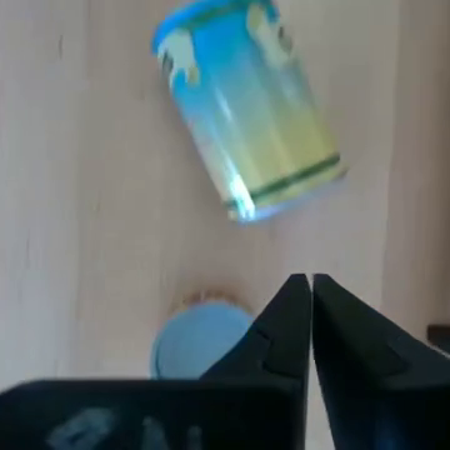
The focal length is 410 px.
Query: the blue-and-yellow can @ (245,113) less than 0.05 metres from the end effector fingertips
Result: No
